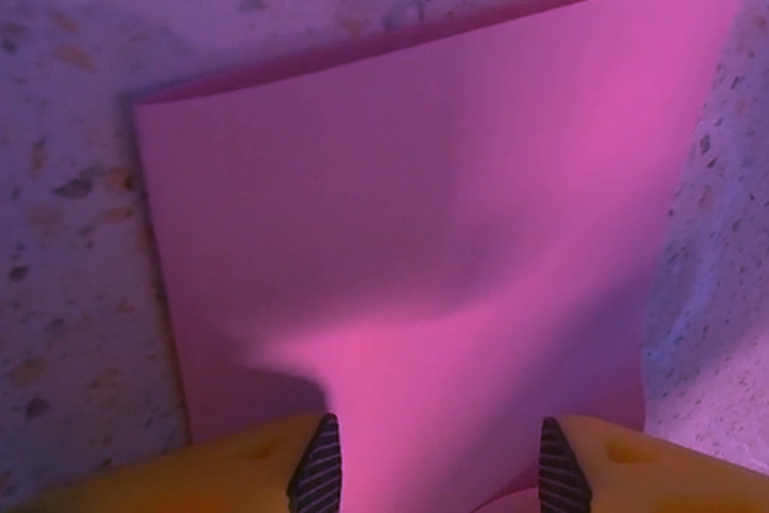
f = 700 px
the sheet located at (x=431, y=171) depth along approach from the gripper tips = 10 mm
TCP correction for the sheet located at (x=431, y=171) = left 1 mm, up 36 mm
